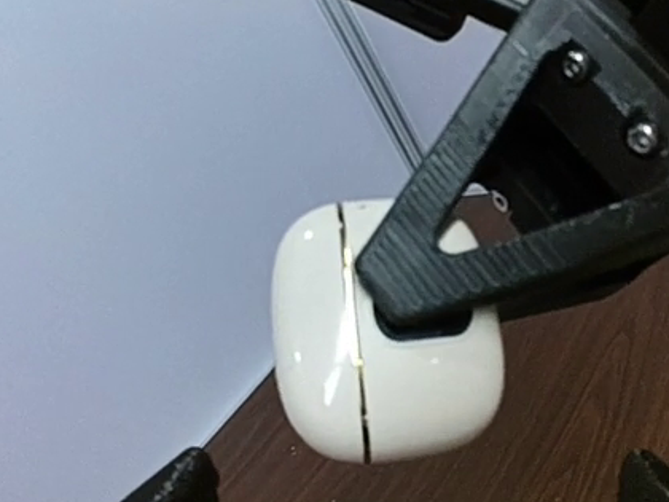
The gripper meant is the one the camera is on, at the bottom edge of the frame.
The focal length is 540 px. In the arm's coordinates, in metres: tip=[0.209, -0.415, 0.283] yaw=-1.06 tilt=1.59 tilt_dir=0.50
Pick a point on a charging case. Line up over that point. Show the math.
Charging case: pixel (368, 394)
Going straight down, the gripper lands at: (418, 485)
Offset right in the picture: about 0.001 m
Offset up in the picture: about 0.005 m
Picture right, in the arm's axes = (cos(yaw), sin(yaw)) = (cos(-1.06), sin(-1.06)) = (0.489, -0.872)
Picture up, in the arm's axes = (-sin(yaw), cos(yaw)) = (0.872, 0.489)
Move = offset right * picture right + offset up * picture up = 0.001 * (0.489, -0.872) + 0.005 * (0.872, 0.489) = (0.005, 0.002) m
Goal = tip + move = (0.209, -0.415) + (0.005, 0.002) = (0.214, -0.413) m
Length of the move = sqrt(0.005^2 + 0.002^2) = 0.005 m
Lined up to begin with (within 0.02 m)? 0.005 < 0.02, so yes
